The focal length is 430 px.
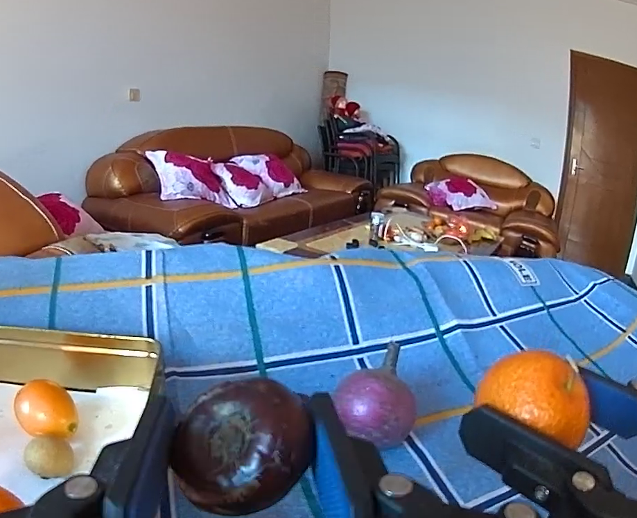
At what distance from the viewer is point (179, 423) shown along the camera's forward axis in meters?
0.10

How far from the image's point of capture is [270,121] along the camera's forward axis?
3.76 m

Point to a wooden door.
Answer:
(605,152)

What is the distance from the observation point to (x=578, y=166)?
3520 mm

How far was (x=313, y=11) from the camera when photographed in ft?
13.04

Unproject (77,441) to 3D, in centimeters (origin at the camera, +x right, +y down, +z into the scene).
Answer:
(-13.6, 10.4, 19.8)

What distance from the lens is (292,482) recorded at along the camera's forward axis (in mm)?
96

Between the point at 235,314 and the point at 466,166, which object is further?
the point at 466,166

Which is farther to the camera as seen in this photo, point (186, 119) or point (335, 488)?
point (186, 119)

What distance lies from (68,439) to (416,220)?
2193 millimetres

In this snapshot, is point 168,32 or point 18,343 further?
point 168,32

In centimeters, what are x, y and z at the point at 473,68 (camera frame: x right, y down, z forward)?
(159.8, -188.1, 372.9)

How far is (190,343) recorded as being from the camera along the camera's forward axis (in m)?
0.29

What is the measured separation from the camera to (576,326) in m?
0.39

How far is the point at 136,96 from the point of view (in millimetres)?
2526

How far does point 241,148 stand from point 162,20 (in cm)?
115.0

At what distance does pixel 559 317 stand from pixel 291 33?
4082 millimetres

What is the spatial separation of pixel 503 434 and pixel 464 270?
12.47 inches
